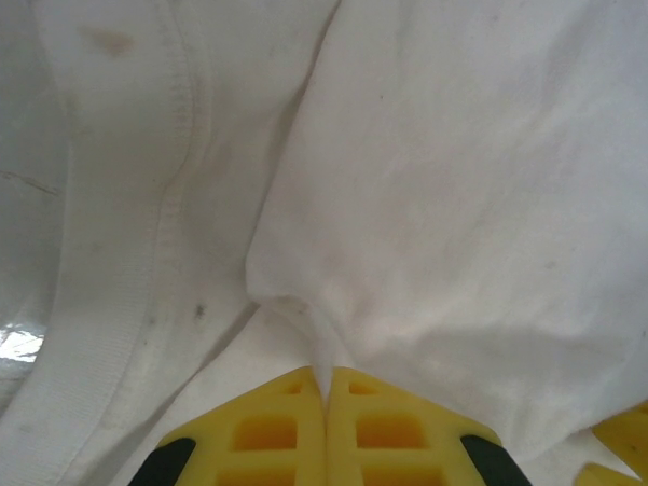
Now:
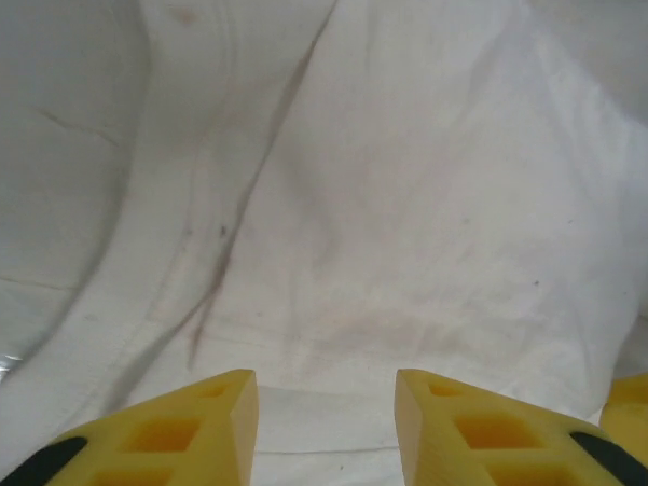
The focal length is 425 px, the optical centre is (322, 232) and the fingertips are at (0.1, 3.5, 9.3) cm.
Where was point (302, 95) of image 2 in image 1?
[305, 122]
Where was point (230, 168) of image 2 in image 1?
[207, 231]
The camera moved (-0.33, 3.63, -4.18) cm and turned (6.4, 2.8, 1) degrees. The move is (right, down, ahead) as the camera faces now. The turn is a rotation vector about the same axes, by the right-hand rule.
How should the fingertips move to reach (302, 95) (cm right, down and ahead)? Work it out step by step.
Same point in image 1: (305, 122)
Lens distortion: small
Corrected for the turn = (305, 122) rotated by (-6.4, -2.8, -1) degrees = (283, 172)
Shift in y = 172 − 95 = 77 px
Pixels from centre = 172 − 232 = -60 px
Depth = (focal length × move down − pixels from centre × move ahead) ÷ shift = (425 × 3.63 − (-60) × (-4.18)) ÷ 77 = (1542.75 − 250.8) ÷ 77 = 1291.95 ÷ 77 = 16.8 cm
Right of the camera = (x − centre x) × depth ÷ focal length = (302 − 322) × 16.8 ÷ 425 = -0.8 cm
Down from the camera = (y − centre y) × depth ÷ focal length = (95 − 232) × 16.8 ÷ 425 = -5.4 cm
Offset = (right, down, depth) − fingertips = (-0.8, -5.4, 16.8) − (0.1, 3.5, 9.3) = (-0.9, -8.9, 7.5) cm
If I closed now, would that point be between the fingertips? no
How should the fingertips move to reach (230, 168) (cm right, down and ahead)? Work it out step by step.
Same point in image 1: (207, 231)
Lens distortion: small
Corrected for the turn = (207, 231) rotated by (-6.4, -2.8, -1) degrees = (184, 281)
Shift in y = 281 − 168 = 113 px
Pixels from centre = 281 − 232 = 49 px
Depth = (focal length × move down − pixels from centre × move ahead) ÷ shift = (425 × 3.63 − 49 × (-4.18)) ÷ 113 = (1542.75 − (-204.82)) ÷ 113 = 1747.57 ÷ 113 = 15.5 cm
Right of the camera = (x − centre x) × depth ÷ focal length = (230 − 322) × 15.5 ÷ 425 = -3.4 cm
Down from the camera = (y − centre y) × depth ÷ focal length = (168 − 232) × 15.5 ÷ 425 = -2.3 cm
Offset = (right, down, depth) − fingertips = (-3.4, -2.3, 15.5) − (0.1, 3.5, 9.3) = (-3.5, -5.8, 6.2) cm
If I closed now, would that point be between the fingertips? no
